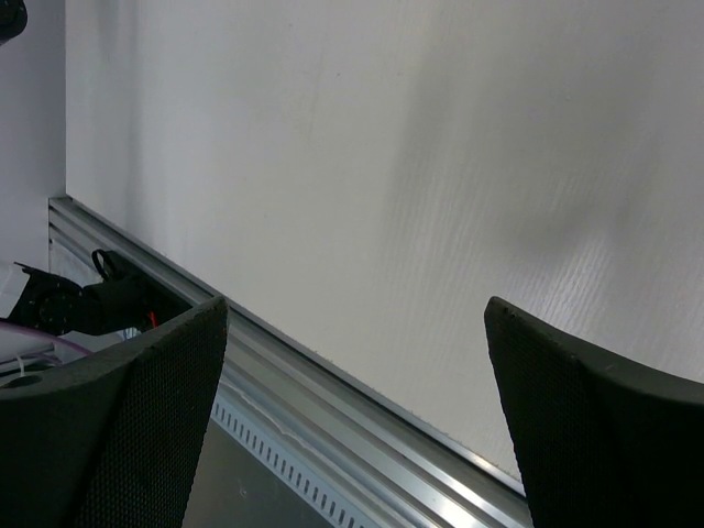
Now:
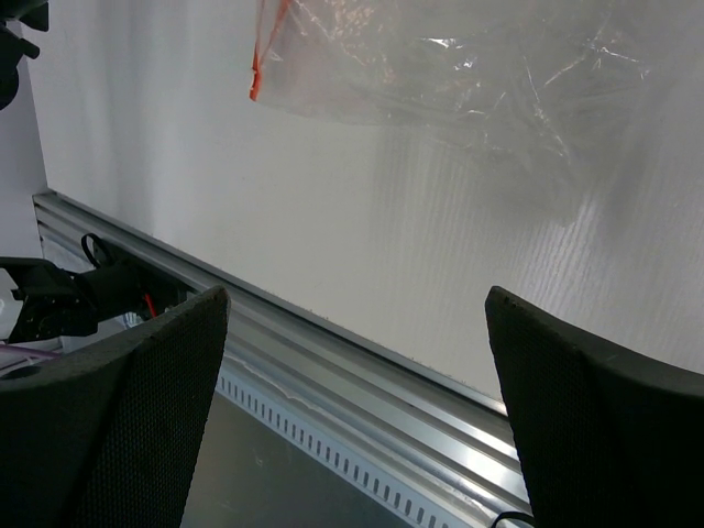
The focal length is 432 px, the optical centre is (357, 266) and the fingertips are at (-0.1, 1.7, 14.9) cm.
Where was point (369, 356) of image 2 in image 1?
[365, 402]
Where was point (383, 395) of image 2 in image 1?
[377, 443]
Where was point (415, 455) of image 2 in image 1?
[401, 506]
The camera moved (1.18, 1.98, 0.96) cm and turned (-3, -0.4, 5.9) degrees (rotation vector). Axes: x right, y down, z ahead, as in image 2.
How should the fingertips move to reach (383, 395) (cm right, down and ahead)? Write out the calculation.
Same point in image 1: (377, 443)
Lens distortion: small, but the parallax is too slight for a reliable depth
Estimated depth: about 36.5 cm
Right of the camera = (x - centre x) * depth / focal length = (383 - 357) * 36.5 / 432 = 2.2 cm
Down from the camera = (y - centre y) * depth / focal length = (395 - 266) * 36.5 / 432 = 10.9 cm
Offset = (right, down, depth) - fingertips = (2.2, 10.9, 36.5) - (-0.1, 1.7, 14.9) = (2.3, 9.2, 21.6) cm
Between the fingers? no
